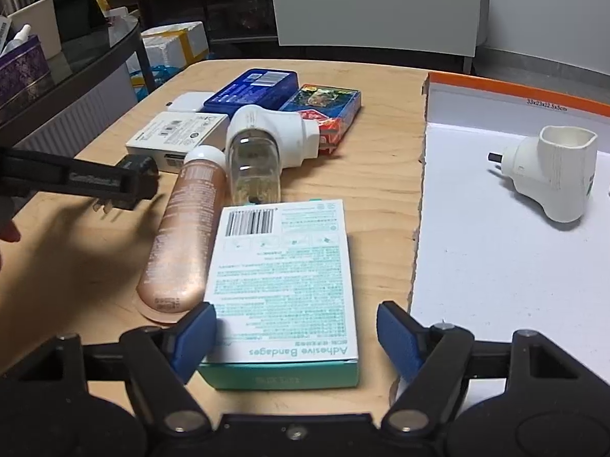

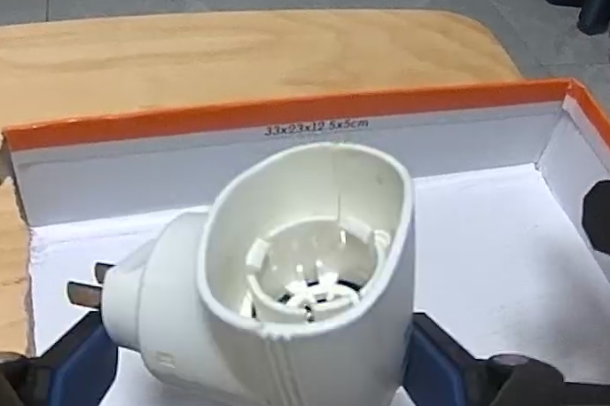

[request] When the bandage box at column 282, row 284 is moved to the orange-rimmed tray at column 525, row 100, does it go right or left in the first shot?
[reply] Right
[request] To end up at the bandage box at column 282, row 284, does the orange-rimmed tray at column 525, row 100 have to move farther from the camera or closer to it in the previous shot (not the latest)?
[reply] Closer
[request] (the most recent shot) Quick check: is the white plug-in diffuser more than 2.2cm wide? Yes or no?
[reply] Yes
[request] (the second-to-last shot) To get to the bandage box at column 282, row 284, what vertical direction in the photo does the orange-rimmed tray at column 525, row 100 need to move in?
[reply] Down
